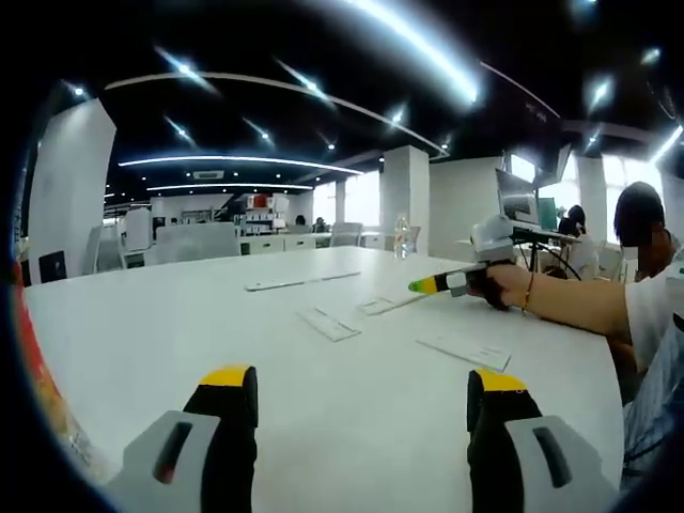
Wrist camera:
**Say which is more distant from the camera: the white strips located at x=330, y=324 or pixel x=463, y=95. Tell me briefly.**
The more distant is pixel x=463, y=95.

**Say which is more distant from the camera: pixel x=277, y=197 or pixel x=336, y=139. Tell me briefly.**
The more distant is pixel x=277, y=197.

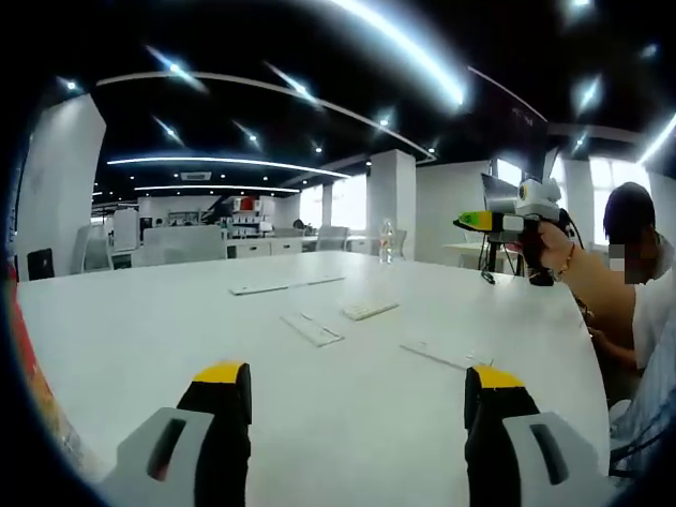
**Say which is more distant from the camera: the socket holder cover located at x=371, y=311 or pixel x=348, y=243. Tell me briefly.**
The more distant is pixel x=348, y=243.

**Say which is more distant from the camera: pixel x=408, y=85 or pixel x=234, y=310. Tell me briefly.**
The more distant is pixel x=408, y=85.

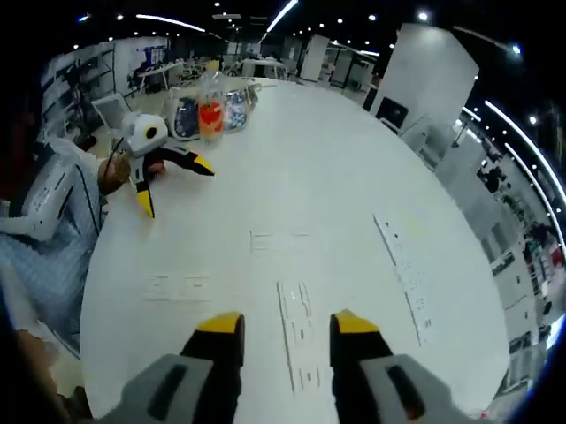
**Say which is more distant from the camera: pixel x=218, y=84 or pixel x=272, y=380. Tell me briefly.**
The more distant is pixel x=218, y=84.

**Say which is more distant from the camera: pixel x=172, y=167 or pixel x=155, y=143. Tell me briefly.**
The more distant is pixel x=172, y=167.

